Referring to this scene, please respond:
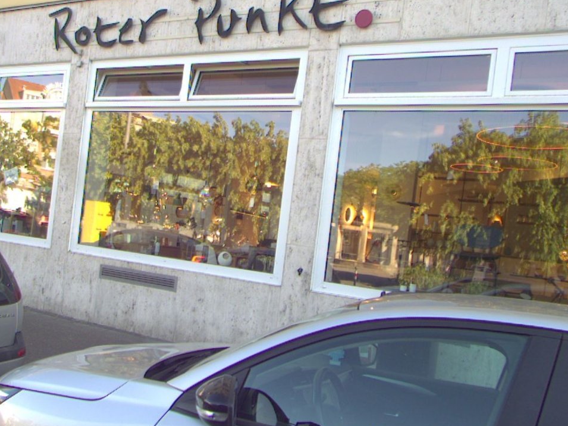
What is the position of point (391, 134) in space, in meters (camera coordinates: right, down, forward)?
(2.05, -1.45, 11.89)

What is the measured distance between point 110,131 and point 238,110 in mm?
2455

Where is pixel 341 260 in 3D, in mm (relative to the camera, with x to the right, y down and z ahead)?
(605, 505, 6515)

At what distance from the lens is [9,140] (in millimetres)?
11060

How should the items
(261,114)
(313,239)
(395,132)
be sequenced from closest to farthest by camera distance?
1. (313,239)
2. (261,114)
3. (395,132)

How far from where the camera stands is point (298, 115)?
6753 mm

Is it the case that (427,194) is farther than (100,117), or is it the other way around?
(427,194)

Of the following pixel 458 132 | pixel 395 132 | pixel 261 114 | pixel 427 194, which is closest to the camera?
pixel 261 114

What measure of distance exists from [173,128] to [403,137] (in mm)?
6221

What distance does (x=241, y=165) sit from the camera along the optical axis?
1226 centimetres

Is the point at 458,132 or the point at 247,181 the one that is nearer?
the point at 458,132

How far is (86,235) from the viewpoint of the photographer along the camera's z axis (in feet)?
26.7

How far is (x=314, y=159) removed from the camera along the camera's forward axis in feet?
21.6

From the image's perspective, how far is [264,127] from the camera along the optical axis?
42.8 feet

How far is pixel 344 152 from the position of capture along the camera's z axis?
6.92 metres

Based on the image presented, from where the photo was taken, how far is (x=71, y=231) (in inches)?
314

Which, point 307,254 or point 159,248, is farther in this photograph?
point 159,248

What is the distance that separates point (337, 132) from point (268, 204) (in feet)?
70.2

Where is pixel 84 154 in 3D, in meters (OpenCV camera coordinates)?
(-2.79, -0.79, 7.98)

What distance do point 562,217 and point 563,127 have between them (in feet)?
32.1

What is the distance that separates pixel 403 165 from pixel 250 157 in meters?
3.11

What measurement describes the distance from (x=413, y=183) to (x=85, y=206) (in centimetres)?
637

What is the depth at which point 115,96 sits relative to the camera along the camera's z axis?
852cm
